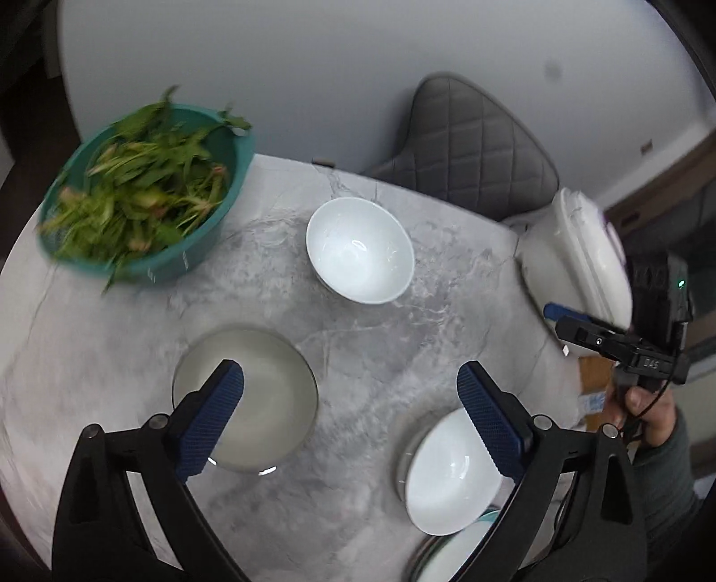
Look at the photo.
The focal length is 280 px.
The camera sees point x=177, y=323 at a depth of 25 cm.
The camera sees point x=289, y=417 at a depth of 21 cm.
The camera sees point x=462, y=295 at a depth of 43 cm.
